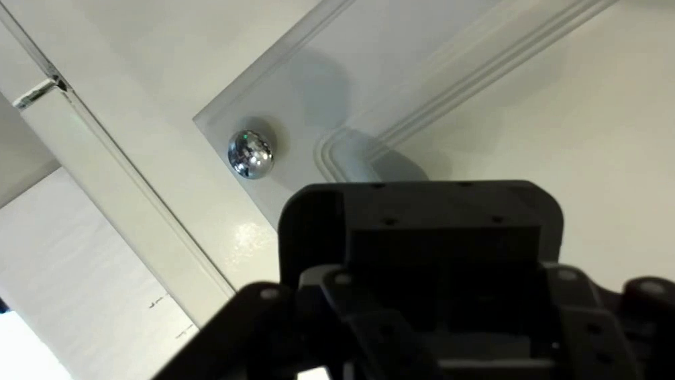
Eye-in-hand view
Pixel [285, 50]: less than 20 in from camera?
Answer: yes
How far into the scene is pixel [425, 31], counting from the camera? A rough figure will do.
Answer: Pixel [425, 31] has a depth from the camera of 10 in.
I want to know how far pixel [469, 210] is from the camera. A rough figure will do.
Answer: Along the camera's viewing axis, pixel [469, 210] is 6 in out.
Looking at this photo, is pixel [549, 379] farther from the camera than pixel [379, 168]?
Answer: no
